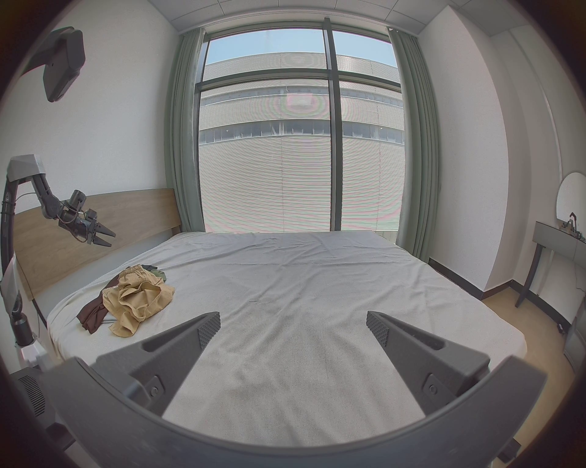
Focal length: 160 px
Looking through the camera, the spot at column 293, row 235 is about 53.5 inches away.
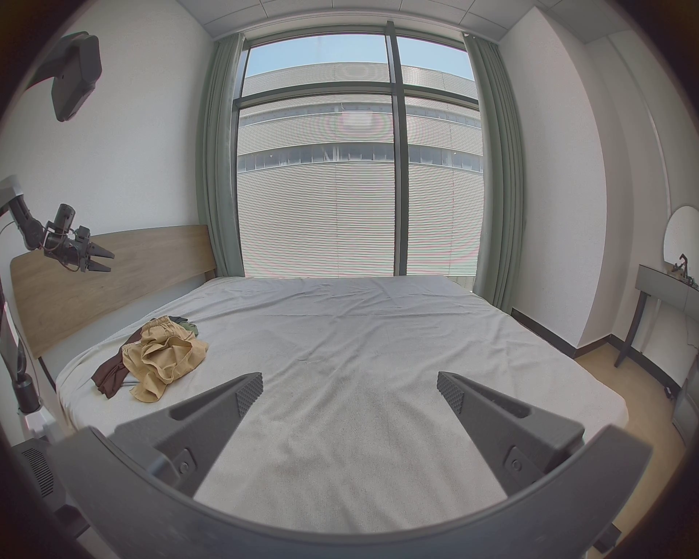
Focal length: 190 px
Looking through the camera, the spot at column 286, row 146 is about 52.4 inches away.
